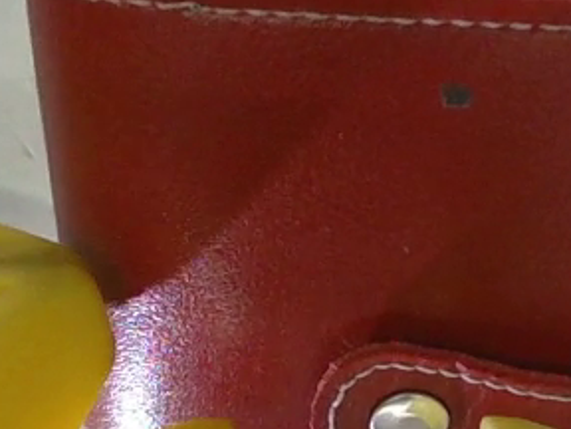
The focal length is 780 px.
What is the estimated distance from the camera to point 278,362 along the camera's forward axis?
3.69 inches

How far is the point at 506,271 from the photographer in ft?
0.28

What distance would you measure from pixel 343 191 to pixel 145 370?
35mm

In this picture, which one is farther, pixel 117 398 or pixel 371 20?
pixel 117 398

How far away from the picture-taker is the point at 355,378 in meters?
0.09

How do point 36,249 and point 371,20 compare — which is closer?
point 371,20

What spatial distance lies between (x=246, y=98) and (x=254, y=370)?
3.5 centimetres

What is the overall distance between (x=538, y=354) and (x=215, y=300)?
0.125 ft

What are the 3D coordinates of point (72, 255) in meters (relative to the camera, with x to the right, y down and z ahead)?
(-0.024, 0.005, 0.092)

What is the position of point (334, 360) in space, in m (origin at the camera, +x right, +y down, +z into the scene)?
(0.006, 0.017, 0.092)

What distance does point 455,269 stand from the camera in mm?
85

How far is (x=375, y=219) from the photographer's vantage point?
83 mm

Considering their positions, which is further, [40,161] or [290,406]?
[40,161]

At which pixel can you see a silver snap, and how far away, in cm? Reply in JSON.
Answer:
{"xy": [409, 422], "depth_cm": 9.2}

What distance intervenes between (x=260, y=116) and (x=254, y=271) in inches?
0.74

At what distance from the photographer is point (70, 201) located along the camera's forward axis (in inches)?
3.57

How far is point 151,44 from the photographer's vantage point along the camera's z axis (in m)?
0.08

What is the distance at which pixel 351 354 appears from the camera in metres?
0.09
